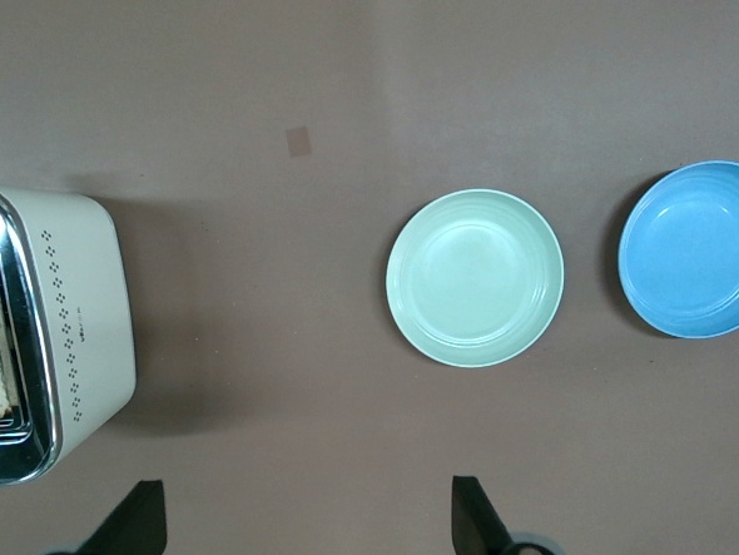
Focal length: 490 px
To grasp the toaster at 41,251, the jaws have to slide left.
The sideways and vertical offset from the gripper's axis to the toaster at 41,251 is 23.5cm left and 8.7cm up.
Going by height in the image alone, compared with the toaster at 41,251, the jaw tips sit lower.
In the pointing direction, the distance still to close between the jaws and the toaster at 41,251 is 23.6cm.
